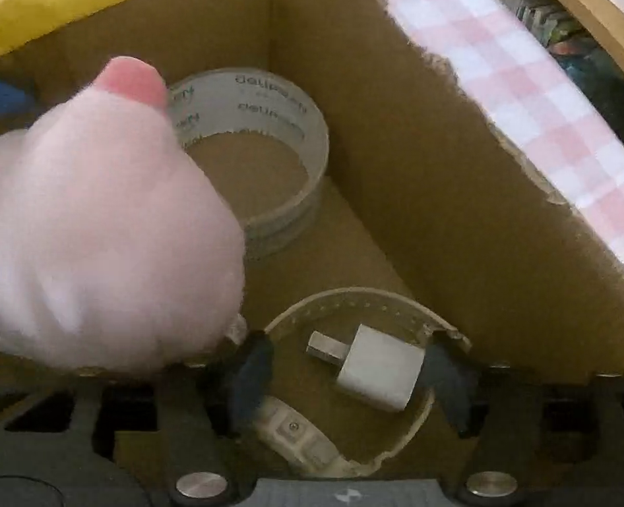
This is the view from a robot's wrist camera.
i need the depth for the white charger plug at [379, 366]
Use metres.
The camera is 0.180m from the white charger plug at [379, 366].
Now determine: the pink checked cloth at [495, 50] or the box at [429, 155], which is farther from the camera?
The pink checked cloth sits farther back.
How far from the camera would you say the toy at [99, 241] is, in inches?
That's 4.0in.
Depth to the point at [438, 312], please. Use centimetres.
Approximately 20.4cm.
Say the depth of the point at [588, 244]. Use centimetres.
11.1cm.
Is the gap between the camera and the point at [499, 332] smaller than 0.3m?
Yes.
